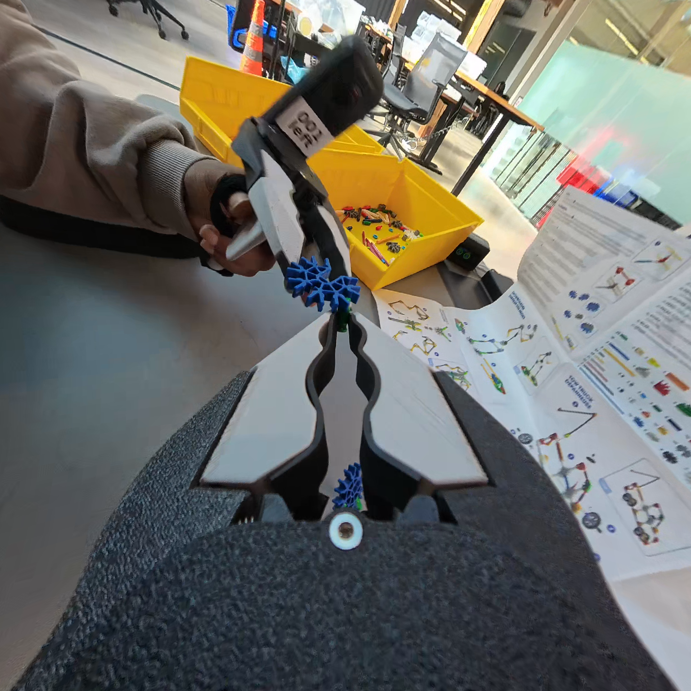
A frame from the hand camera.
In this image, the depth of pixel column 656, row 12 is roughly 3376 mm.
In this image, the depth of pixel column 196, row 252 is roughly 336 mm.
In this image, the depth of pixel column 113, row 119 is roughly 233 mm.
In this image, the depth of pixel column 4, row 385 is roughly 197 mm.
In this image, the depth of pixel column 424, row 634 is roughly 41 mm.
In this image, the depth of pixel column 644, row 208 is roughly 3546 mm.
